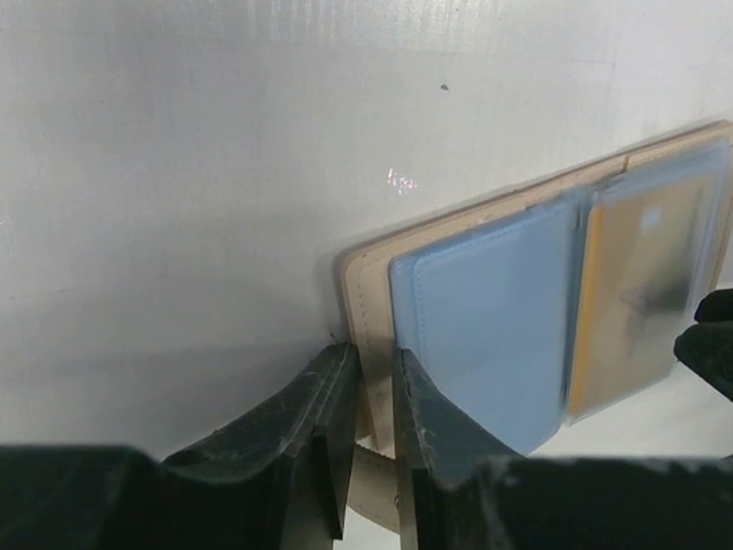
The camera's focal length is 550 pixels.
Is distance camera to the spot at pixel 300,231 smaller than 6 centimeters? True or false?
false
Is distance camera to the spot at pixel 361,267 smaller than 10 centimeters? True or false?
false
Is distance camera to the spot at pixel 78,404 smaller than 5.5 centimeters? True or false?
false
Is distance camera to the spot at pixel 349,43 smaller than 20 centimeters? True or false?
true
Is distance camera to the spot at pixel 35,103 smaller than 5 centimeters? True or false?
false
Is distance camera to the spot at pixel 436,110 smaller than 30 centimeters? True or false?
true
